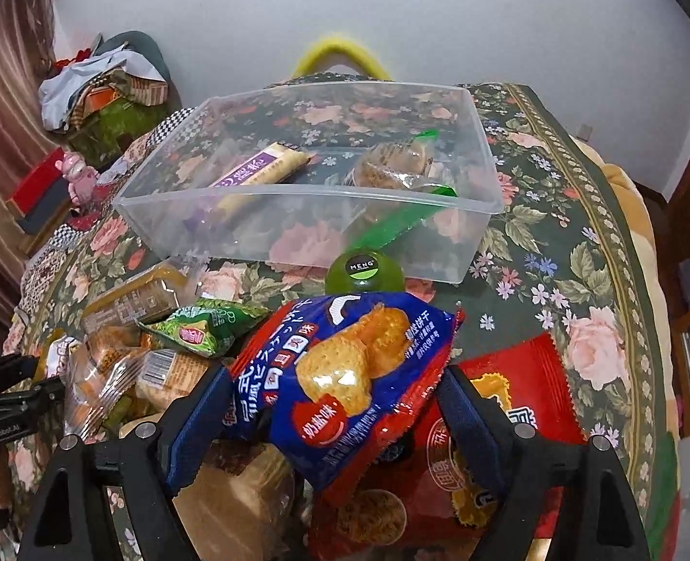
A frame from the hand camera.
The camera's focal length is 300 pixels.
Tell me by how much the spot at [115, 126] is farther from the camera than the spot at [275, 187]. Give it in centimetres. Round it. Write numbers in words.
eighty-two centimetres
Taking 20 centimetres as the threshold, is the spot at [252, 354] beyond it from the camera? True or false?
false
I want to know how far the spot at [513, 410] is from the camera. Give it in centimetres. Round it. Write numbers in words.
nine centimetres
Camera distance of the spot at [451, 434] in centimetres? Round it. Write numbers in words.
nine centimetres
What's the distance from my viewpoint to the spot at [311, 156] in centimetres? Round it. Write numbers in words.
twenty-eight centimetres
